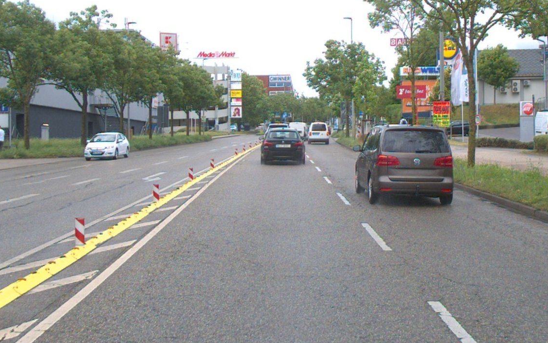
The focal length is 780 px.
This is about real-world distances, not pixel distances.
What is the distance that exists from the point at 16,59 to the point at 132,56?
39.3 feet

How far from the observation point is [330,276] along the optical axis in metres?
8.42

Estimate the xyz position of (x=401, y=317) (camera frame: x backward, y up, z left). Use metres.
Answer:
(-6.71, -1.18, -1.09)

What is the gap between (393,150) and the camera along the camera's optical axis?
1533 centimetres

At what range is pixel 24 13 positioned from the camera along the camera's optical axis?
146ft

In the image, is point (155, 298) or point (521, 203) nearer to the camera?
point (155, 298)

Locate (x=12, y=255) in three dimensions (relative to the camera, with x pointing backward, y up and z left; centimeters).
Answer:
(-1006, -101, 328)

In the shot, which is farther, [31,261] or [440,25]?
[440,25]

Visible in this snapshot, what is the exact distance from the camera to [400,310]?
22.8ft

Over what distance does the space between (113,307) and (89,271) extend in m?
1.98

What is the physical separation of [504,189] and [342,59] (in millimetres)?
52636

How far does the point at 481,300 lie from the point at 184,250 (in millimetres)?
4231

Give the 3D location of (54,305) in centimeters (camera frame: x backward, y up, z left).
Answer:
(-724, -115, 198)

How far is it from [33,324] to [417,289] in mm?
3550

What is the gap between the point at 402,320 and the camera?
6560 mm

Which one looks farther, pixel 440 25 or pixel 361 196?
pixel 440 25

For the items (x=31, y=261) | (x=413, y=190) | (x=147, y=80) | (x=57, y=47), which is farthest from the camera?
(x=147, y=80)

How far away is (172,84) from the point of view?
71626 millimetres

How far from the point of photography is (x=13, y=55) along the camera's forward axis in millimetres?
44223

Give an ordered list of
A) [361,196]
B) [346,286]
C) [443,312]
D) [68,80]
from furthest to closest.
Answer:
[68,80] → [361,196] → [346,286] → [443,312]

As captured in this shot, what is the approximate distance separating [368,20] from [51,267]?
82.9 ft

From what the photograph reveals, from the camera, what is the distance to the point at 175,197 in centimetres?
1794

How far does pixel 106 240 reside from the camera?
10.8m
